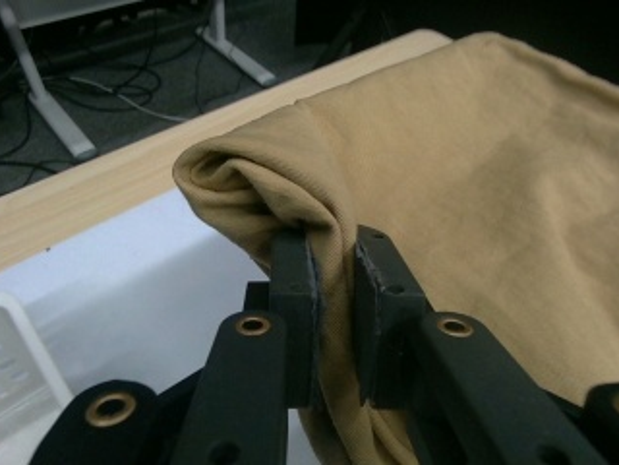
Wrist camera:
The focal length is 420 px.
Checking: how far is the spot at pixel x=107, y=245 from my camera right now in centimetres? A rough figure will do. Say it as you would aloud. Answer: Thirty-one centimetres.
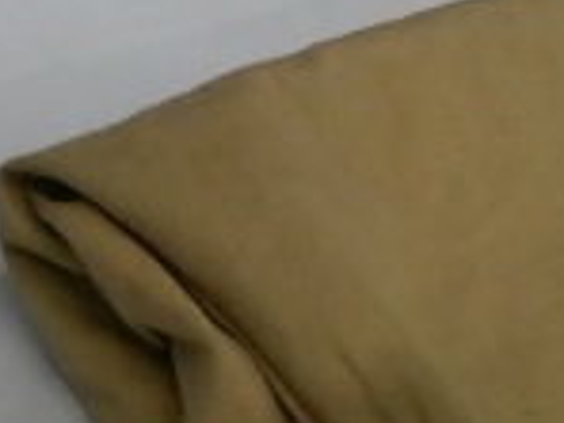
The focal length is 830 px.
Checking: how far is the spot at pixel x=291, y=215 from my camera right now in centimetres? A rough figure will do. Say it as you would aloud. Answer: Twelve centimetres.
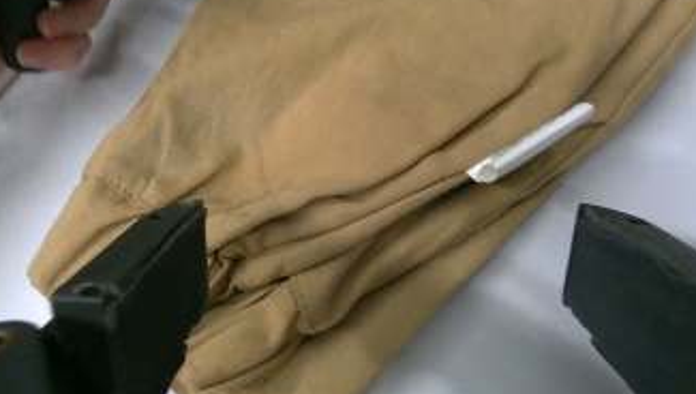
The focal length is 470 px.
Checking: how far is the spot at pixel x=624, y=99 from my camera right now in centimetres? A rough figure will do. Say it as you would aloud. Answer: Twelve centimetres.
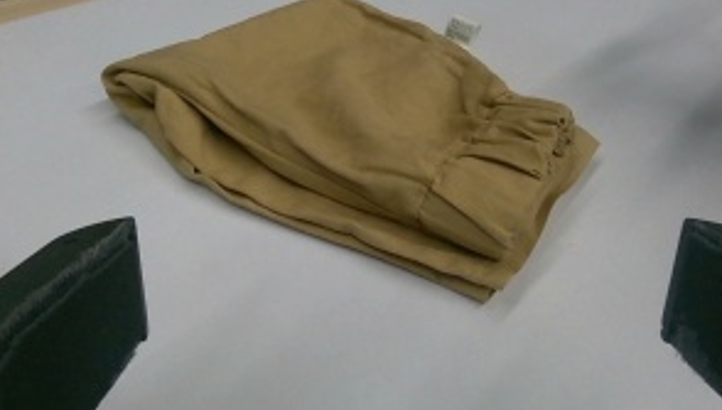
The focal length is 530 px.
Checking: how far is the spot at pixel x=278, y=123 from my camera right now in centimetres? A rough figure will do. Say it as you would aloud. Answer: Twenty-five centimetres.
